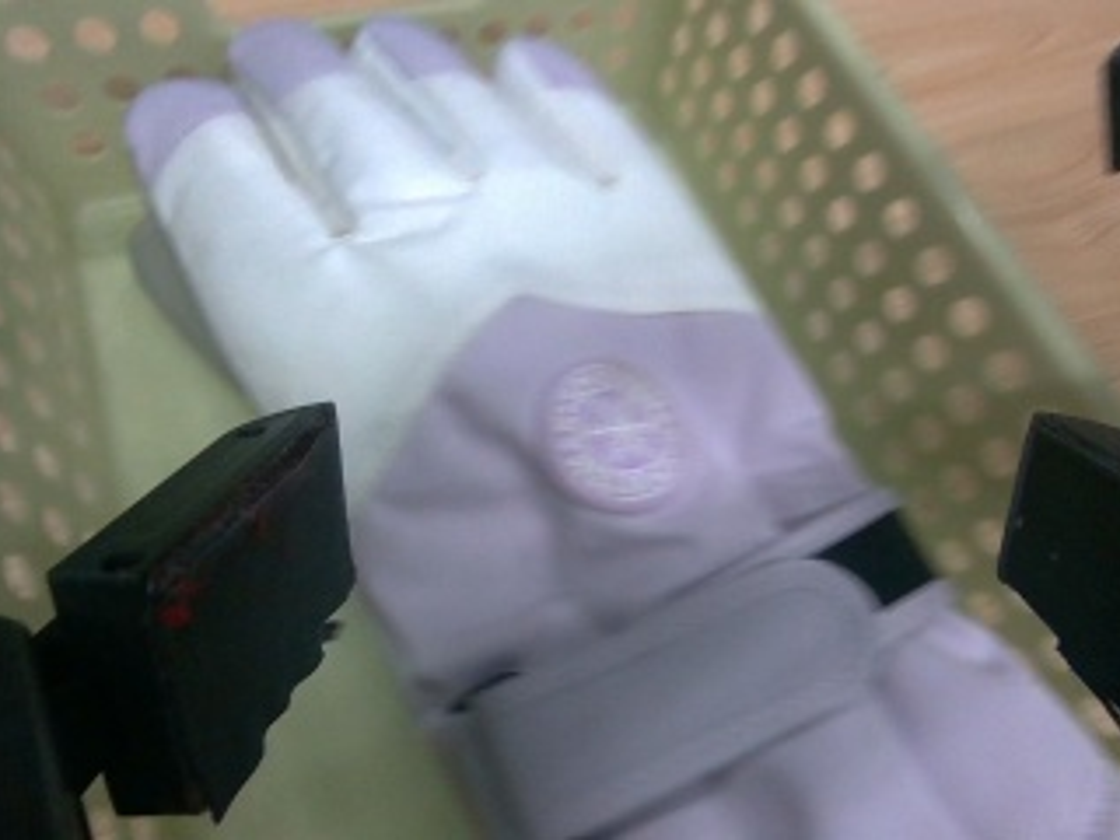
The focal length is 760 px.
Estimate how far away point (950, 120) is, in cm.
31.0
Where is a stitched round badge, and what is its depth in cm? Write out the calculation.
Location: (617, 432)
Edge pixels: (546, 406), (681, 473)
Span in pixels = √((681 - 546)² + (473 - 406)²) = 151 px
Real span ≈ 2.8 cm
Depth = focal length · real span / span in pixels = 760 · 2.8 / 151 = 14.1 cm
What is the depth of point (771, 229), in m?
0.231
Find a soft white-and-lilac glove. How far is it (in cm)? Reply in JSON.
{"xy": [565, 421], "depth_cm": 13.5}
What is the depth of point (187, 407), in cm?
20.6
